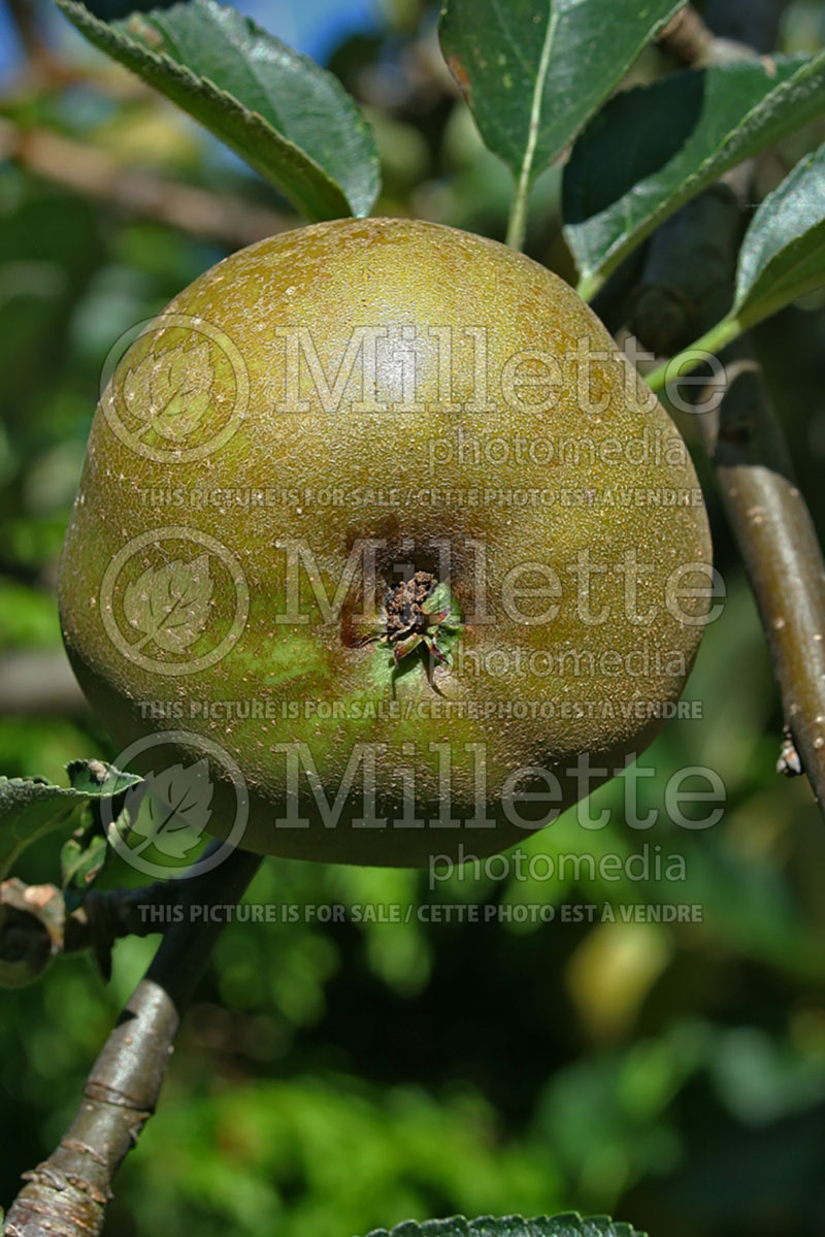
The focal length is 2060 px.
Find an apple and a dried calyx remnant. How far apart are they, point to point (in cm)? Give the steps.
Apple: pixel (382, 546), depth ~ 23.6 cm
Dried calyx remnant: pixel (418, 619), depth ~ 23.6 cm
Offset across the image ~ 0.9 cm
Depth offset = 23.6 - 23.6 = 0.0 cm
Straight-line distance = sqrt(offset across the image**2 + depth offset**2) = sqrt(0.9**2 + 0.0**2) = 0.9 cm
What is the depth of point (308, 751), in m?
0.232
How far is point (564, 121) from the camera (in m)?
0.300
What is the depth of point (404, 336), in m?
0.232
